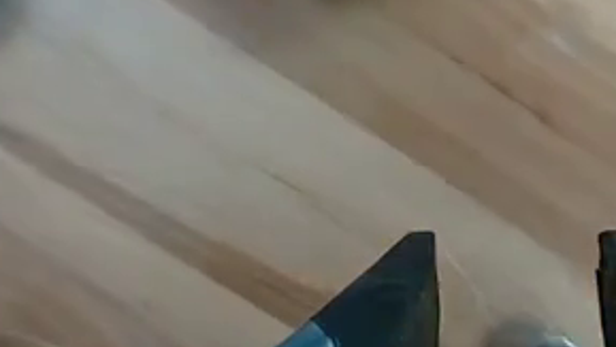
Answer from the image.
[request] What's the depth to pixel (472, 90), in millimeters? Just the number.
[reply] 144
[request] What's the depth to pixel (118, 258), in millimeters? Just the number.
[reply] 154
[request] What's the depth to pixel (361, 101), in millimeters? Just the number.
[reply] 147
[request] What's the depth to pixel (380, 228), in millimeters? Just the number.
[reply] 147
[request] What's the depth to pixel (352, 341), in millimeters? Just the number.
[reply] 71
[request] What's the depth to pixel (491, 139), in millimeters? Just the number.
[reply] 144
